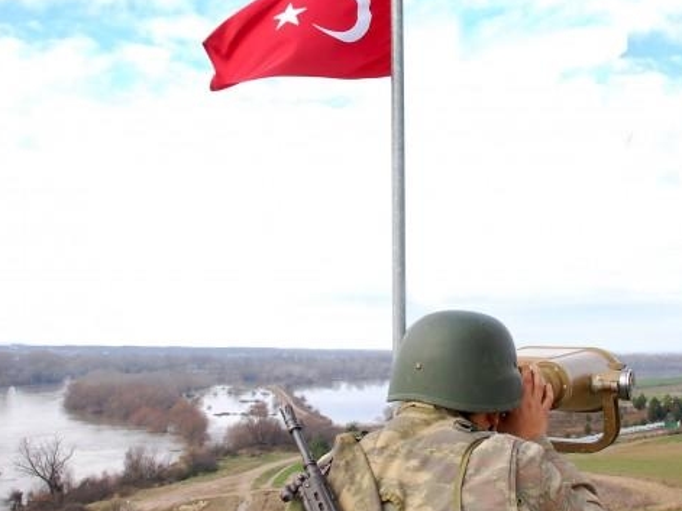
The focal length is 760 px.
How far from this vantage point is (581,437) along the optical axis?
8.71 ft

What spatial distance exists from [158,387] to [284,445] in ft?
96.6

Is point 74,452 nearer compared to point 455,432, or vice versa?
point 455,432

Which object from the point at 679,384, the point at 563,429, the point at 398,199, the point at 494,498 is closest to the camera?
the point at 494,498

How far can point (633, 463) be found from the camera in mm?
6359

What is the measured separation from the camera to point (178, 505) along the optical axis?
74.9ft

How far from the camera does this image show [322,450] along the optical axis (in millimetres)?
3151

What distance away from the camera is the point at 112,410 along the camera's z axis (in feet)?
146

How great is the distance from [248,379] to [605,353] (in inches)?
1804

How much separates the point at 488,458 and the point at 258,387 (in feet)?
136

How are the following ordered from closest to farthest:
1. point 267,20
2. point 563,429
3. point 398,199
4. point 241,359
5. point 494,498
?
point 494,498 < point 563,429 < point 398,199 < point 267,20 < point 241,359

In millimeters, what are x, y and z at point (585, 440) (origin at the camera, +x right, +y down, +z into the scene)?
(770, 584, 2399)

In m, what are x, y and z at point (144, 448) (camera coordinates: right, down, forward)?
(-8.50, 8.31, 32.25)

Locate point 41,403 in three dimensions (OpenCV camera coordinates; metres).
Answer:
(-21.65, 10.67, 53.79)

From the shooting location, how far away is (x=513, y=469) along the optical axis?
1.57 meters

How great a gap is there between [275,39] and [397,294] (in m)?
1.71

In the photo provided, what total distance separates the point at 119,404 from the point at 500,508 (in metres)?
45.6

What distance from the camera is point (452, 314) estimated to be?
6.30ft

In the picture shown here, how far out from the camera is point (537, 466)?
160 centimetres

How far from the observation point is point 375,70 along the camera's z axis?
4160mm

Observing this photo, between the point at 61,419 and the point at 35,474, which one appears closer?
the point at 35,474

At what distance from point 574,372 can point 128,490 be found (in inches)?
1084

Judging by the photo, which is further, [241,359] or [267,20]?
[241,359]
